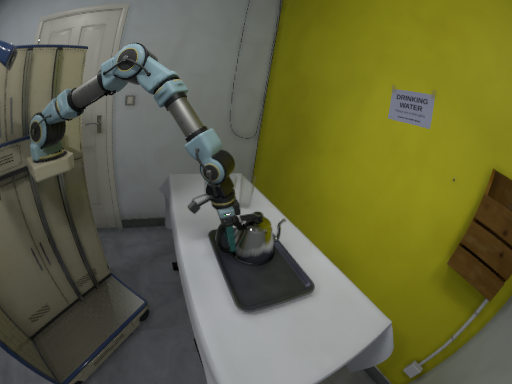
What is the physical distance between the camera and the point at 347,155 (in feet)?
3.32

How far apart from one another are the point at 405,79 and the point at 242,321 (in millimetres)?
1093

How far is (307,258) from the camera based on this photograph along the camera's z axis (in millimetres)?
649

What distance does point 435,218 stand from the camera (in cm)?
58.4

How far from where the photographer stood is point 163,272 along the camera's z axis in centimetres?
134.4

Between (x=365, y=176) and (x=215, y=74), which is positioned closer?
(x=365, y=176)

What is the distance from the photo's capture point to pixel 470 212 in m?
0.44

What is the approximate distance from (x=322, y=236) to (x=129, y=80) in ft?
4.07

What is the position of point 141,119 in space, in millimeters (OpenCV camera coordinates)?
(-931, -589, 1390)

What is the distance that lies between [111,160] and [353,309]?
1.86m

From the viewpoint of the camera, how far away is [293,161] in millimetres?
1456

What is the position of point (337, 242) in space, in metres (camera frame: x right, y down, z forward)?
(0.478, 0.296, 1.096)

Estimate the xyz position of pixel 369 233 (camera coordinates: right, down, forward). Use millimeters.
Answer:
(573, 209, 896)

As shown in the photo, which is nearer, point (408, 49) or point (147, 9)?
point (408, 49)

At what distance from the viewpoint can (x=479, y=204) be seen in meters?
0.39

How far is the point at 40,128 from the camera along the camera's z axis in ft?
1.11

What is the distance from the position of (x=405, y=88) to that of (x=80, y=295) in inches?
77.02

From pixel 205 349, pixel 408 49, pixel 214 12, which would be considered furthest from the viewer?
pixel 214 12

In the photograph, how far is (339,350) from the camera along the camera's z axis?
337 mm

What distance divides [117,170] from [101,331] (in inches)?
50.55

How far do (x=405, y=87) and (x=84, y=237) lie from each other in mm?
1725

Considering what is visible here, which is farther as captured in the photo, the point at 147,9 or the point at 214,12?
the point at 214,12

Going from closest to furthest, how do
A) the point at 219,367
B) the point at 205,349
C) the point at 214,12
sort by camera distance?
the point at 219,367 → the point at 205,349 → the point at 214,12
